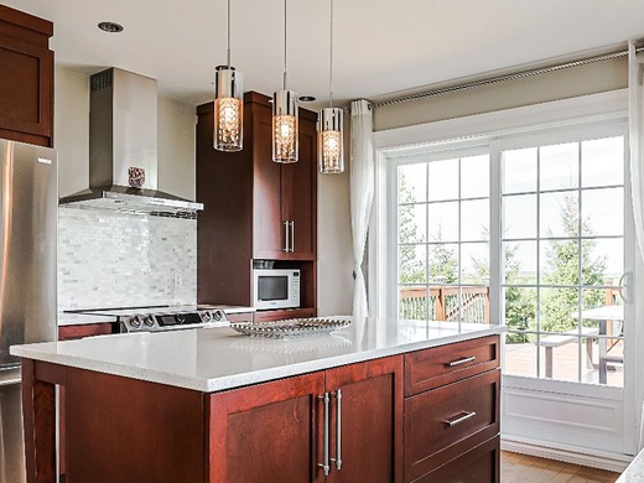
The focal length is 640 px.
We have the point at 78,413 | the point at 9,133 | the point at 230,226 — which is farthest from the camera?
the point at 230,226

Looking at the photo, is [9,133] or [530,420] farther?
[530,420]

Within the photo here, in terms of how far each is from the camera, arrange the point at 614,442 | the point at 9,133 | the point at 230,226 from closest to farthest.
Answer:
the point at 9,133 < the point at 614,442 < the point at 230,226

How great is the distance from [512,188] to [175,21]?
235cm

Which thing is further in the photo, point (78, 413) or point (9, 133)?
point (9, 133)

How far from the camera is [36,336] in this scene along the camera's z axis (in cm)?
312

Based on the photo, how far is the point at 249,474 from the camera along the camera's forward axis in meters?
1.57

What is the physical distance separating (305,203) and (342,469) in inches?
130

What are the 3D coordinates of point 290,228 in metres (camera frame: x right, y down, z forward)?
(-0.24, -0.09, 4.87)

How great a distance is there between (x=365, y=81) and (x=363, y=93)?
344 millimetres

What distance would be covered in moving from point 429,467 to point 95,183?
9.40ft

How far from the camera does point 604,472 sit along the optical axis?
3640 millimetres

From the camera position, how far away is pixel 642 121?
11.8 ft

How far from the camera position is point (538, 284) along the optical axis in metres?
4.13

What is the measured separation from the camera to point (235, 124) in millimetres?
2264

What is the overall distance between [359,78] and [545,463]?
8.97 ft

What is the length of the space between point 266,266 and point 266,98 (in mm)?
1231

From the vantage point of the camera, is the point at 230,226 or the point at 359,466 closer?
the point at 359,466

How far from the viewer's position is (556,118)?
397 centimetres

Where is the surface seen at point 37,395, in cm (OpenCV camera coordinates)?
(-89, 49, 199)

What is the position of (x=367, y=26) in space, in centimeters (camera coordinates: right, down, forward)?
(24, -113, 344)

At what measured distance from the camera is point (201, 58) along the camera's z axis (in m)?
3.92

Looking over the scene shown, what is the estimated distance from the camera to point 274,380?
163 centimetres
